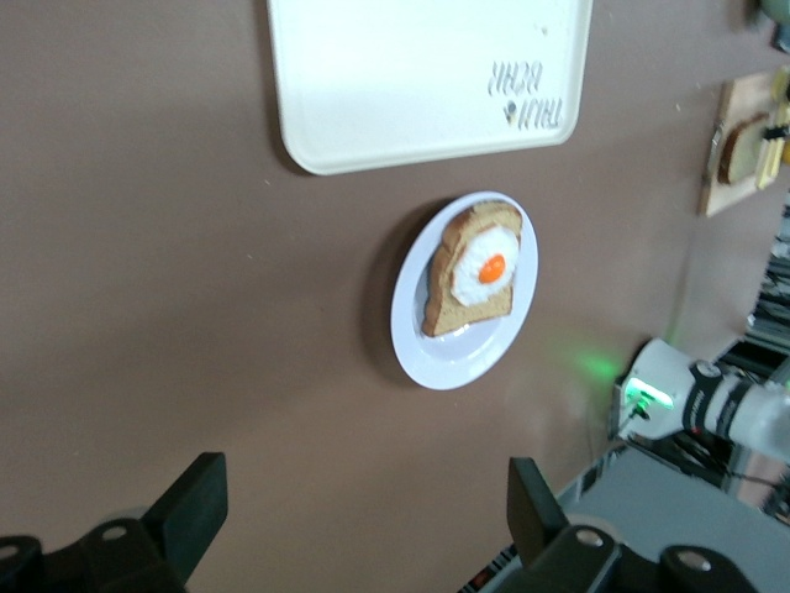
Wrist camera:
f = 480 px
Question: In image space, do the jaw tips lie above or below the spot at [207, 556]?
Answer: Above.

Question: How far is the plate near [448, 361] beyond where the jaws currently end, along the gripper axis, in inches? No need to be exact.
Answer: 15in.

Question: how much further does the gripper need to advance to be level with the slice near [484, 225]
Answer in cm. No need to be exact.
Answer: 32cm.

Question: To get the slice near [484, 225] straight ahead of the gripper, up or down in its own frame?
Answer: Up.

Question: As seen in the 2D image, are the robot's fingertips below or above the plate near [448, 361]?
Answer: Below.

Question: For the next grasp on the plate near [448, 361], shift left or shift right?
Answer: Right.

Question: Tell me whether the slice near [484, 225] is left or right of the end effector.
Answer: Right.

